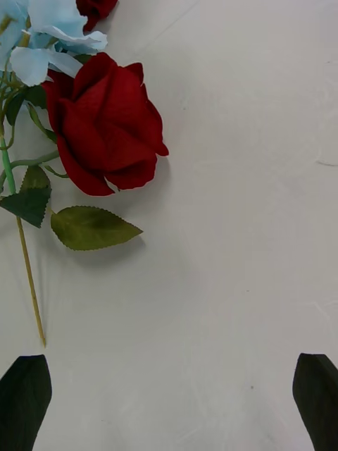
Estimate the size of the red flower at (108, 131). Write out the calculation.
Actual span ≈ 8.6 cm
Opposite edges: (88, 61), (126, 189)
Apparent span = sqrt((126 - 88)^2 + (189 - 61)^2) = 134 px
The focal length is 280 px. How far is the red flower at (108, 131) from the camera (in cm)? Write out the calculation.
Depth = focal length * actual span / apparent span = 280 * 8.6 / 134 = 18.0 cm
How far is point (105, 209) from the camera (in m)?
0.23
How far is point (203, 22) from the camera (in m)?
0.22
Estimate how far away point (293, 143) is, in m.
0.19
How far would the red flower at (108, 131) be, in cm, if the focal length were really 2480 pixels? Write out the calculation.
Depth = focal length * actual span / apparent span = 2480 * 8.6 / 134 = 159.2 cm
